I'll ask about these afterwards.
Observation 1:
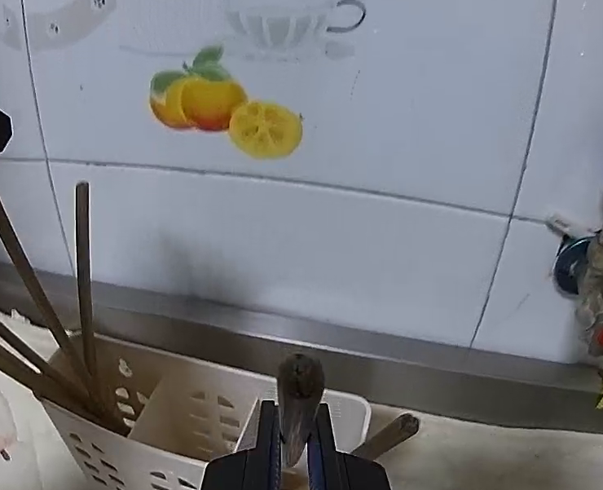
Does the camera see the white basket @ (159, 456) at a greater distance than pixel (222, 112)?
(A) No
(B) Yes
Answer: (A) No
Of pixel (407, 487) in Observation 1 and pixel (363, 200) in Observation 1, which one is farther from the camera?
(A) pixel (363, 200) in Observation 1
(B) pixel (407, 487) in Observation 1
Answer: (B) pixel (407, 487) in Observation 1
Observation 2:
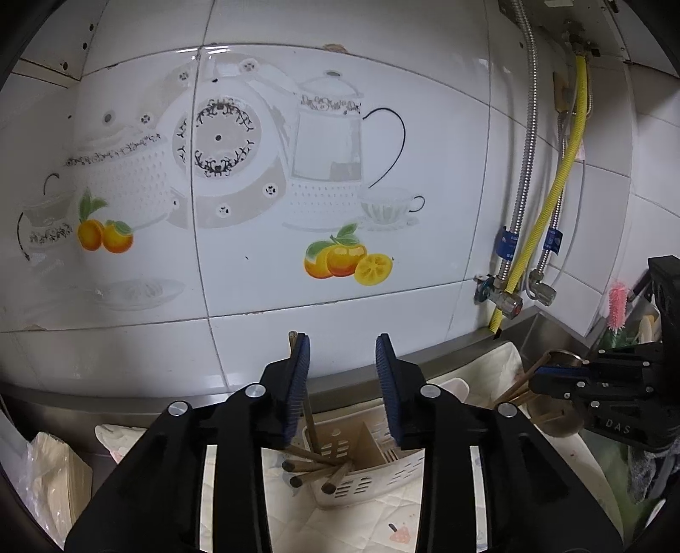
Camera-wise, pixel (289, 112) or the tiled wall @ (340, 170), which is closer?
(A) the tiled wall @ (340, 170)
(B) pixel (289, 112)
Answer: (B) pixel (289, 112)
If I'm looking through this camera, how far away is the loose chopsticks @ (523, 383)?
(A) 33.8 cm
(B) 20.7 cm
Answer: (B) 20.7 cm
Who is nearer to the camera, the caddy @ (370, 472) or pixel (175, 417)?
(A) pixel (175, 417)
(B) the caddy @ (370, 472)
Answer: (A) pixel (175, 417)
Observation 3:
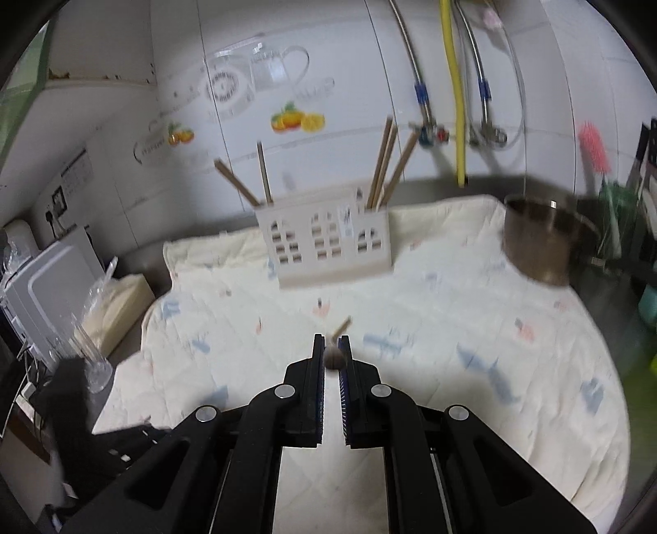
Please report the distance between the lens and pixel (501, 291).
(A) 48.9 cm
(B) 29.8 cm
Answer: (B) 29.8 cm
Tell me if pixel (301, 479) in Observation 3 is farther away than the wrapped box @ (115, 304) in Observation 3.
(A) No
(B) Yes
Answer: (A) No
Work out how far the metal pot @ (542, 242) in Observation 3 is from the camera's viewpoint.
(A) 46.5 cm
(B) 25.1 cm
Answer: (B) 25.1 cm
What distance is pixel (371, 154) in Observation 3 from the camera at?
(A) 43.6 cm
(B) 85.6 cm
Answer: (A) 43.6 cm
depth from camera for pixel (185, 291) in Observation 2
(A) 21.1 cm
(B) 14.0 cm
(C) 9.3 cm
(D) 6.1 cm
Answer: (A) 21.1 cm
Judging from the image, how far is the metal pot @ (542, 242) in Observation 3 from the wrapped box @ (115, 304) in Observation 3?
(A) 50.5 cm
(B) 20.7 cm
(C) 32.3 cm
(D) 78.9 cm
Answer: (D) 78.9 cm
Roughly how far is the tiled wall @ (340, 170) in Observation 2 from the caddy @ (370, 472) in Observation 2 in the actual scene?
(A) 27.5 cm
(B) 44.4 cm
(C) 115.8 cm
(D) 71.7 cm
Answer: (A) 27.5 cm
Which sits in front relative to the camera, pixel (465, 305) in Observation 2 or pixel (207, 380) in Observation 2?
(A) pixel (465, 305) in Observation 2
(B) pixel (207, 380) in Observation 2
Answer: (B) pixel (207, 380) in Observation 2
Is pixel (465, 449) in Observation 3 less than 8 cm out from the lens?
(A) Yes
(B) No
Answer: (A) Yes
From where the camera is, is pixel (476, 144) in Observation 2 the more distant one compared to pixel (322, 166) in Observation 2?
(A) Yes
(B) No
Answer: (A) Yes
